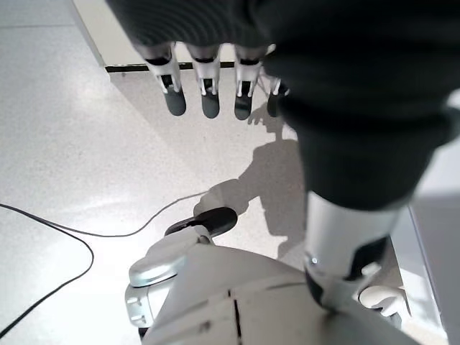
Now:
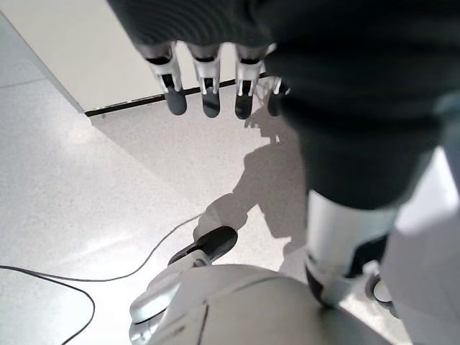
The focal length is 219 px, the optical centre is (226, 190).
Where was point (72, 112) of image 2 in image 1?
[93, 64]
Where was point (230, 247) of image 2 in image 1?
[229, 228]
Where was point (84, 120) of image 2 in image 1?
[103, 75]
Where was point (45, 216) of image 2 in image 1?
[52, 164]
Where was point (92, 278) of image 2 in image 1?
[91, 232]
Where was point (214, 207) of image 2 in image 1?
[219, 188]
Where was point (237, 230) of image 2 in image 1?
[238, 214]
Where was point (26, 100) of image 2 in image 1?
[48, 44]
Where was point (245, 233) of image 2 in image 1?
[245, 218]
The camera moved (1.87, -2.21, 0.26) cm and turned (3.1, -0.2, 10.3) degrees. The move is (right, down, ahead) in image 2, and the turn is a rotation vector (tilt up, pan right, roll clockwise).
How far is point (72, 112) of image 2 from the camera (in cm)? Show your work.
Match in image 1: (93, 64)
Lens distortion: small
Without the rotation = (93, 64) rotated by (-3.1, 0.2, -10.3) degrees = (79, 104)
Disparity in y = 104 - 112 = -8 px, too small to triangulate
Estimated depth ≈ 67.1 cm
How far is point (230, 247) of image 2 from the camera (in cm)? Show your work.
Match in image 1: (229, 228)
Lens distortion: small
Without the rotation = (229, 228) rotated by (-3.1, 0.2, -10.3) degrees = (238, 239)
Disparity in x = 238 - 230 = 8 px, too small to triangulate
Estimated depth ≈ 59.6 cm
